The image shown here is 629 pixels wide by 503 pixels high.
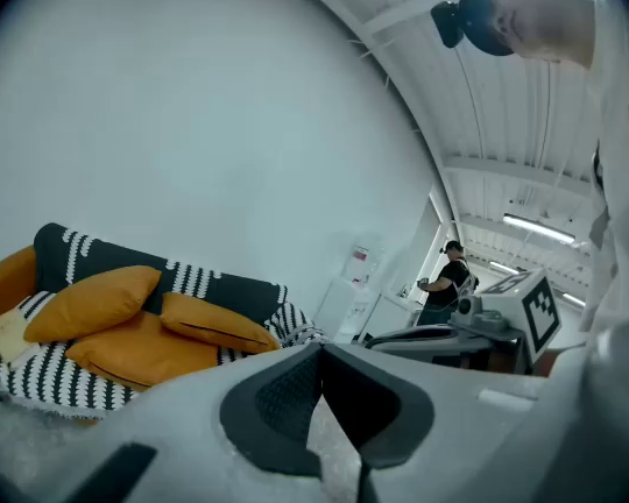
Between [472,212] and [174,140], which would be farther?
[472,212]

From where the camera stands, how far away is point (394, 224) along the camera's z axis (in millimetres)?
1940

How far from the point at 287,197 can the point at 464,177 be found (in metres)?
2.901

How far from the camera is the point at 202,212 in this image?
856mm

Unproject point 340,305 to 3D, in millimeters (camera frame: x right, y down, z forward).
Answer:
(220, 457, 1427)

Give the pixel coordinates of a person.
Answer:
[451, 277]

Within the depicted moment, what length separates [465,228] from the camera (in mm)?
3713

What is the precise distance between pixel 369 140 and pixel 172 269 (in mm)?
1736

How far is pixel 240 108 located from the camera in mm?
796

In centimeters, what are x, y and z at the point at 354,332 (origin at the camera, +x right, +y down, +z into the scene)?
(37.3, 75.6, 151.8)

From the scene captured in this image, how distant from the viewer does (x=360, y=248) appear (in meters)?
1.484

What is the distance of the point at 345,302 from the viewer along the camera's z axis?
1.405 m

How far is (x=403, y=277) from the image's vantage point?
114.66 inches

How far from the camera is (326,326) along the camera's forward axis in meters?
1.460

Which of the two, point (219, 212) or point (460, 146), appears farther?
point (460, 146)

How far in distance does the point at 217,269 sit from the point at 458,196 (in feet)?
12.985

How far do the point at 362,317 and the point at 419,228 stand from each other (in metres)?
2.170

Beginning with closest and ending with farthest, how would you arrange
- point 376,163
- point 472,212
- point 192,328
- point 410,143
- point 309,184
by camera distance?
point 192,328 < point 309,184 < point 376,163 < point 410,143 < point 472,212
